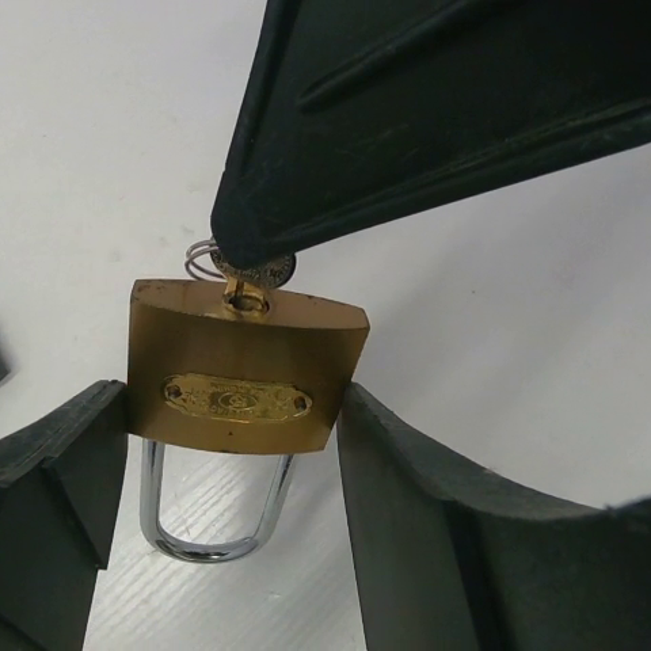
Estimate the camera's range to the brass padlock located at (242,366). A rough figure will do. Depth: 12 cm.
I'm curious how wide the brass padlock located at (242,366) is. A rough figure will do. Close to 5 cm.
